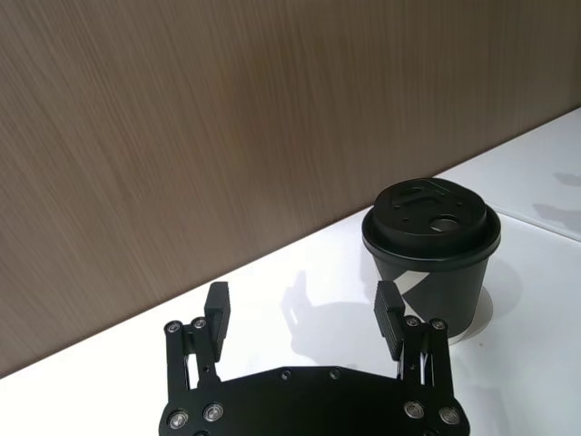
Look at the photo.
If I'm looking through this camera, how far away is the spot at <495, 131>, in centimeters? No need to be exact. about 53 cm
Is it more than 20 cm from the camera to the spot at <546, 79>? yep
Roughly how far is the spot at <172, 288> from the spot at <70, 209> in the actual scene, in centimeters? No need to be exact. about 13 cm
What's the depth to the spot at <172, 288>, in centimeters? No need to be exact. about 39 cm
